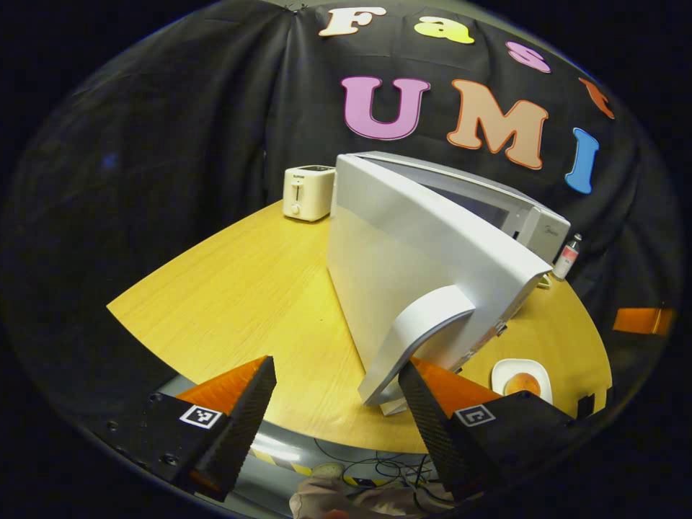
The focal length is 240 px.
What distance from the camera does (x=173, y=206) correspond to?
540 millimetres

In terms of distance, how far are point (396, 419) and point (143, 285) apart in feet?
1.660

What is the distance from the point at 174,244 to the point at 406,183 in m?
0.727

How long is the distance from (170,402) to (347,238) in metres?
0.270

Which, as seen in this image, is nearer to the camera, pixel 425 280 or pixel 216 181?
pixel 425 280

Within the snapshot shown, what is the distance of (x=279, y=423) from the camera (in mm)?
185

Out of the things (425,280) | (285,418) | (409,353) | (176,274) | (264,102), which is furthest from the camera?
(264,102)

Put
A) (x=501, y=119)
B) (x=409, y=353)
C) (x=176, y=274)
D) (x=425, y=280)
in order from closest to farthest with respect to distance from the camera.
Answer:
(x=409, y=353), (x=425, y=280), (x=176, y=274), (x=501, y=119)

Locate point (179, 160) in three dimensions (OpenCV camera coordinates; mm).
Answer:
(-492, -340, 490)

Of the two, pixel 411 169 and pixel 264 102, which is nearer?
pixel 411 169

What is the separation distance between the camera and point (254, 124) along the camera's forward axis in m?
0.697

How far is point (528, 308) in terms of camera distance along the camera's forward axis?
0.396 metres

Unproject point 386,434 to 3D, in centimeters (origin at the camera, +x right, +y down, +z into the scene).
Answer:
(4.9, 22.3, 18.5)

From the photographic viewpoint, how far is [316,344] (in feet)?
0.976

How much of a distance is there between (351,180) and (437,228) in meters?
0.170

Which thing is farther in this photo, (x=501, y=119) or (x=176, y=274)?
(x=501, y=119)

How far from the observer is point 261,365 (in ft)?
0.385

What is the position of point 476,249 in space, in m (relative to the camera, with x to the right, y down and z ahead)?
(0.064, -0.006, 0.099)

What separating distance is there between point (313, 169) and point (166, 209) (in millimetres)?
480

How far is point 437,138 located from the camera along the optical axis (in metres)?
0.584

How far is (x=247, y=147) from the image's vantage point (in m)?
0.742

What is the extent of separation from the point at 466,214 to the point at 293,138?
0.864 meters

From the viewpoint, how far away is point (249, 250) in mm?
499
